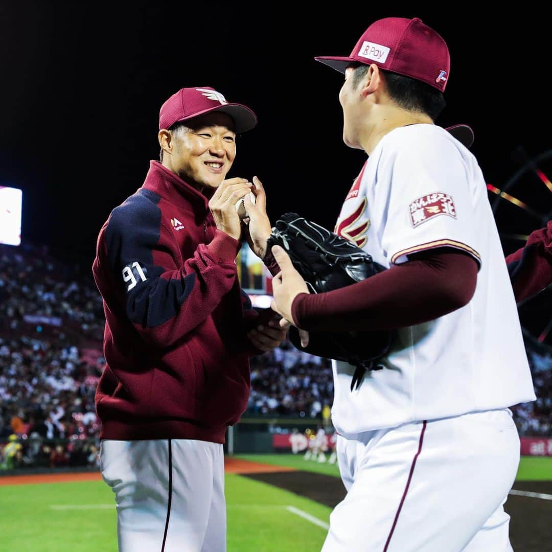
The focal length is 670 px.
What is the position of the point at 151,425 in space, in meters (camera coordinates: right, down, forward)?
(-0.45, 0.54, 2.42)

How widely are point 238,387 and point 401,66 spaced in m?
1.36

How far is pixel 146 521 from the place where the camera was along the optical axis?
236cm

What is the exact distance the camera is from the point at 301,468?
15414 mm

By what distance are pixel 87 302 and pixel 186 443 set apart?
25.9 metres

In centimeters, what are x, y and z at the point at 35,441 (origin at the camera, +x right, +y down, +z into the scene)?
(-529, 363, 1462)

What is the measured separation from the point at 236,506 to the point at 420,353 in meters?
7.62

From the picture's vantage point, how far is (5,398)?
18.5 m

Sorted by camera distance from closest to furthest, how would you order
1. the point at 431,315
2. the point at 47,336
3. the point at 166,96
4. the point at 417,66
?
the point at 431,315 → the point at 417,66 → the point at 166,96 → the point at 47,336

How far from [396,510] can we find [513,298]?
24.2 inches

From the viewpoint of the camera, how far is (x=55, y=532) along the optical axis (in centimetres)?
677

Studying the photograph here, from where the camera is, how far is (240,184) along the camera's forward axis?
2.41 meters

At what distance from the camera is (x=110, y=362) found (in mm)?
2471

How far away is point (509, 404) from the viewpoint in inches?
62.4

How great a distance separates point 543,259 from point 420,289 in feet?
3.41

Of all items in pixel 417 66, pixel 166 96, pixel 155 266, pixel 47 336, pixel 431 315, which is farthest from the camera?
pixel 47 336

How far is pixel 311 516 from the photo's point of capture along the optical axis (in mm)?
7656

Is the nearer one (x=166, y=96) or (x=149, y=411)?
(x=149, y=411)

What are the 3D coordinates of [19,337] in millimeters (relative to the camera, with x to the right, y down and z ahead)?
(-8865, 2130, 23031)

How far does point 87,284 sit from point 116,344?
27669mm

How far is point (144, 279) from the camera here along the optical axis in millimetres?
2250

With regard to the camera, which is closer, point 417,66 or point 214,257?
point 417,66

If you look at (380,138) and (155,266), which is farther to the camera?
(155,266)
